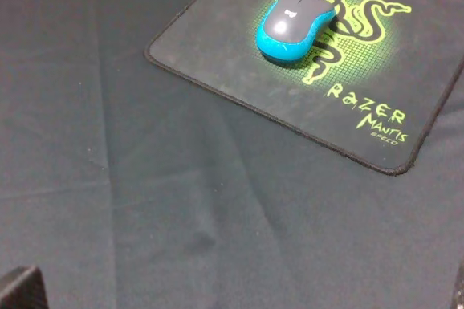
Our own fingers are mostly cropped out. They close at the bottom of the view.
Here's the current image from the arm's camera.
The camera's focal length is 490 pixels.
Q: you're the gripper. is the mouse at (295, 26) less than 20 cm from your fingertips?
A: No.
